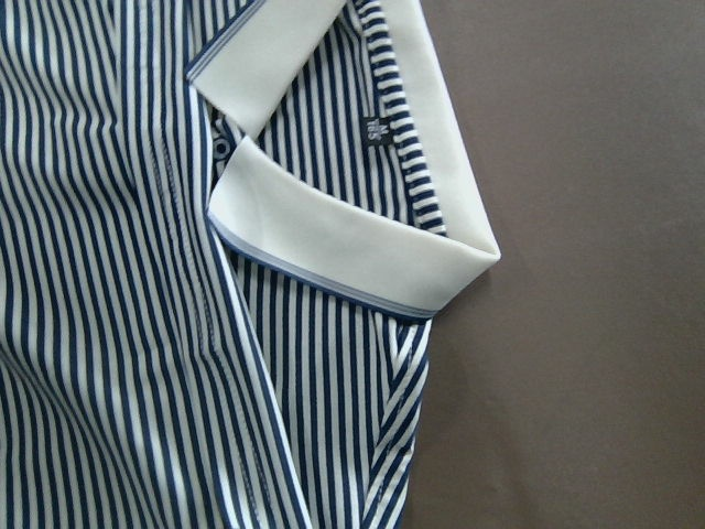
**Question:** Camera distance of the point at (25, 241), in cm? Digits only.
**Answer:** 23.7

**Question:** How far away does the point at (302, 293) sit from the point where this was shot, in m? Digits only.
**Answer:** 0.229

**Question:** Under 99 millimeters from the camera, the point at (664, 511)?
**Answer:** no

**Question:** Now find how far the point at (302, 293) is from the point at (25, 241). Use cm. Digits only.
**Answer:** 13.2

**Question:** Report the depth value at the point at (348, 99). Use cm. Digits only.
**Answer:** 24.5

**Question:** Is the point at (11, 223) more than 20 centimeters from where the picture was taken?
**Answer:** yes

